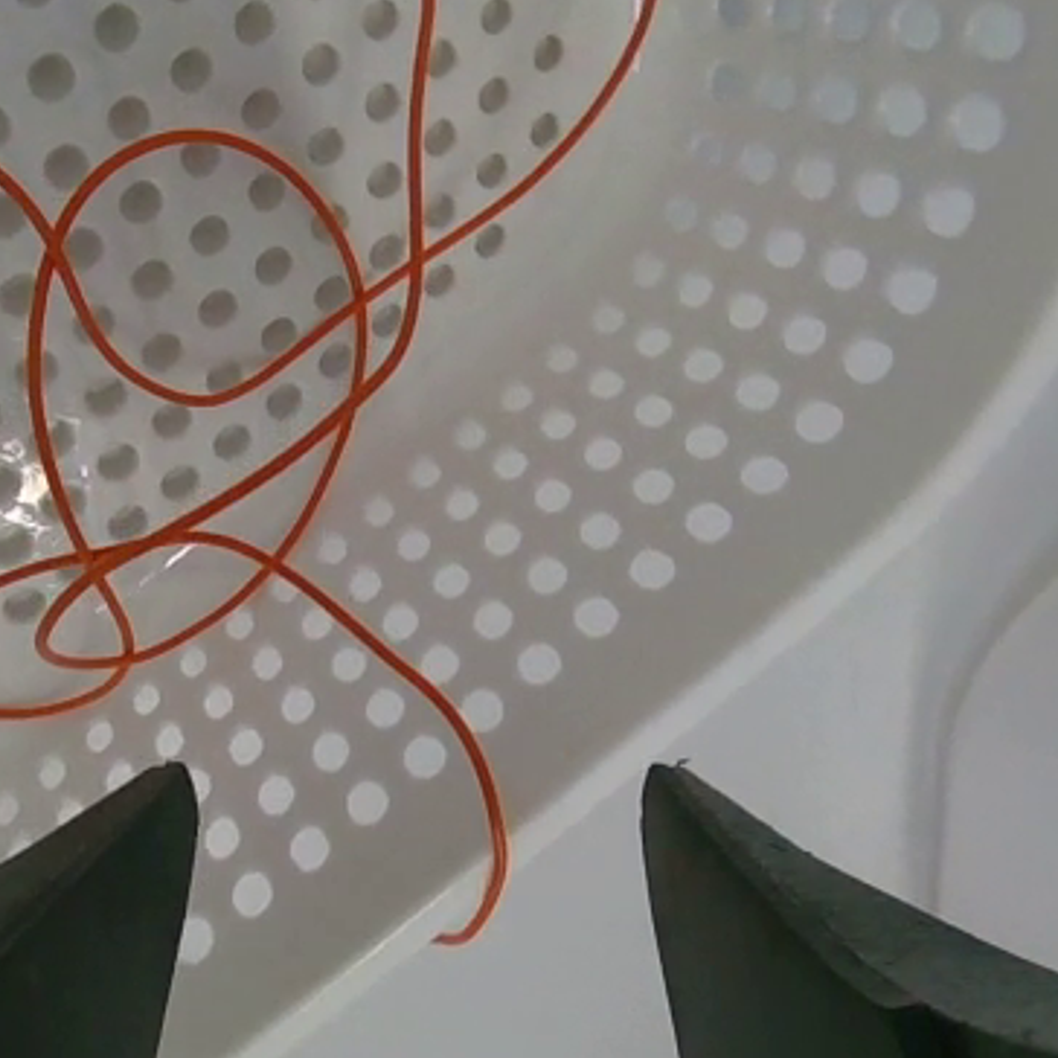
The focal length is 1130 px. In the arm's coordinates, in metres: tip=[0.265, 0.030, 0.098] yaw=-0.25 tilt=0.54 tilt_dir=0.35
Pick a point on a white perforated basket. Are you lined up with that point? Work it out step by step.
White perforated basket: pixel (704, 361)
Spot straight below the gripper: (178, 538)
Error right in the picture ≈ 0.085 m
Error up in the picture ≈ 0.034 m
Picture right, in the arm's axes = (cos(yaw), sin(yaw)) = (cos(-0.25), sin(-0.25)) = (0.969, -0.247)
Picture up, in the arm's axes = (-sin(yaw), cos(yaw)) = (0.247, 0.969)
Move = error right × picture right + error up × picture up = 0.085 × (0.969, -0.247) + 0.034 × (0.247, 0.969) = (0.091, 0.012) m
New position = tip + move = (0.265, 0.030) + (0.091, 0.012) = (0.356, 0.042) m
Length of the move = √(0.091² + 0.012²) = 0.092 m
Lined up (within 0.02 m)? 0.092 ≥ 0.02, so no
